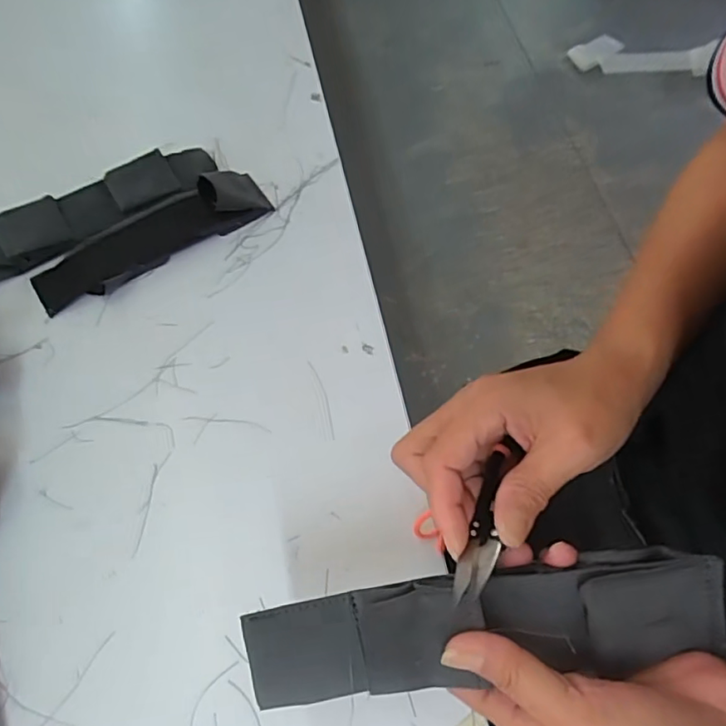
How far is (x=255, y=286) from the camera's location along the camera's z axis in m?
0.443

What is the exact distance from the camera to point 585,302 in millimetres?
1383

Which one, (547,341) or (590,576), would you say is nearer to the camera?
(590,576)

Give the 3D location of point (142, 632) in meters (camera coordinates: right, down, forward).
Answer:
(-0.135, 0.164, 0.312)

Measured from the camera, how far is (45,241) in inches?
17.34

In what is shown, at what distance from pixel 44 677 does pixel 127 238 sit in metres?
0.320

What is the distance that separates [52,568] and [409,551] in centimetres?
22.6

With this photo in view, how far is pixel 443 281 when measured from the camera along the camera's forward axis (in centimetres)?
140.9

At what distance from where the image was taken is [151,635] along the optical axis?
31.2cm

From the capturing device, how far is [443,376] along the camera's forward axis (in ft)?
4.255

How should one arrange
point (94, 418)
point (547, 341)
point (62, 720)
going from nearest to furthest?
point (62, 720) < point (94, 418) < point (547, 341)

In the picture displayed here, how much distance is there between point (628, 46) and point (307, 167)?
166.7 centimetres

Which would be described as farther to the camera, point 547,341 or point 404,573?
point 547,341

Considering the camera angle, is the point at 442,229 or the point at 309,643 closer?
the point at 309,643

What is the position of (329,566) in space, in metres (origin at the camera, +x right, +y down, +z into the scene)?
(-0.021, 0.128, 0.337)

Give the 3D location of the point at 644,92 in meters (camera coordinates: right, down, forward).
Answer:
(0.757, -0.726, 1.693)

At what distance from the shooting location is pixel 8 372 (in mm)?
399

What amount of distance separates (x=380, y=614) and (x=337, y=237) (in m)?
0.320

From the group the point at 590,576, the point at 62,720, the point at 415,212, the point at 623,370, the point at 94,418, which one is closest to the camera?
the point at 590,576

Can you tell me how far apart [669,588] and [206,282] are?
360 mm

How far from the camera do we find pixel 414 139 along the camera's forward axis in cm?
161.5

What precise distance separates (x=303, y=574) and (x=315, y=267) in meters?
0.241

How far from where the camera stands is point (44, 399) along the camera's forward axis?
38.8 cm
